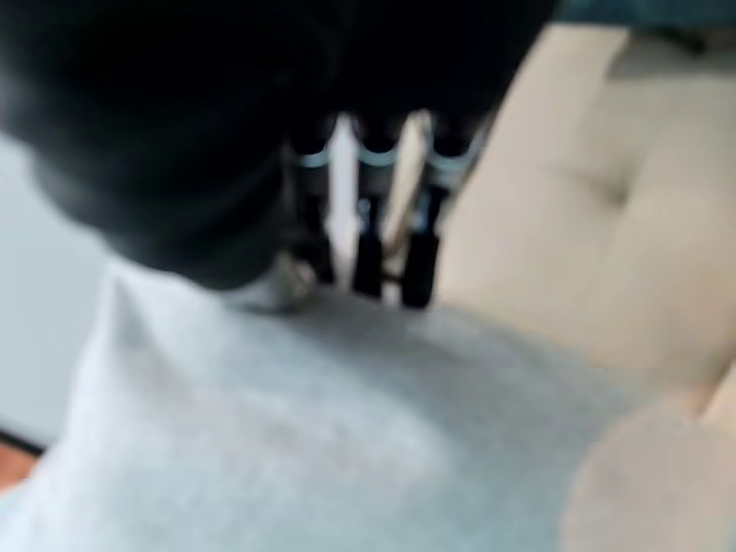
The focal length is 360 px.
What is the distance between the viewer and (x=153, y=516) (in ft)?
0.285

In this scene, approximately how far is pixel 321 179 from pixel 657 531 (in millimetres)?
150

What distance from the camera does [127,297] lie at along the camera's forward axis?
11.4cm

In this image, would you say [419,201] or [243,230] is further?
[419,201]

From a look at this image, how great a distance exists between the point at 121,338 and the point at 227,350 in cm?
3.3

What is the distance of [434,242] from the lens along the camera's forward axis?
11.2 centimetres

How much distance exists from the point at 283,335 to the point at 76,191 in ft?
0.203

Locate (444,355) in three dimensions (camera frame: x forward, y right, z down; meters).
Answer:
(0.115, 0.030, 0.020)

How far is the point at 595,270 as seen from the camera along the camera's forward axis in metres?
0.397

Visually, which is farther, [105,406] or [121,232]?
[105,406]

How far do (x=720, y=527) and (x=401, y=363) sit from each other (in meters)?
0.123

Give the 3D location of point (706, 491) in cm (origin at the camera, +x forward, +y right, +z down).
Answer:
(12.2, 12.2, 6.8)

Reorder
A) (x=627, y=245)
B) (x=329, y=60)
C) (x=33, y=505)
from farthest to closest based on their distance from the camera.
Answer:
(x=627, y=245), (x=33, y=505), (x=329, y=60)

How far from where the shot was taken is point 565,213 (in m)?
0.420

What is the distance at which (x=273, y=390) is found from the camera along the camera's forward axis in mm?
103

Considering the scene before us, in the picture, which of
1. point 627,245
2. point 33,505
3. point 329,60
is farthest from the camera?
point 627,245

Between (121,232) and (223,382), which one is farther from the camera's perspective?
(223,382)

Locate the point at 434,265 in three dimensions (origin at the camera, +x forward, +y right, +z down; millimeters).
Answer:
(119, 27, -9)

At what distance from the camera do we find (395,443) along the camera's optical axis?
3.74 inches

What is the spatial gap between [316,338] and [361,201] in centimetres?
4.4

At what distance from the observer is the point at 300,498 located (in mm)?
89

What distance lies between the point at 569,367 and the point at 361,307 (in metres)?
0.086

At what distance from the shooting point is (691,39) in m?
0.402
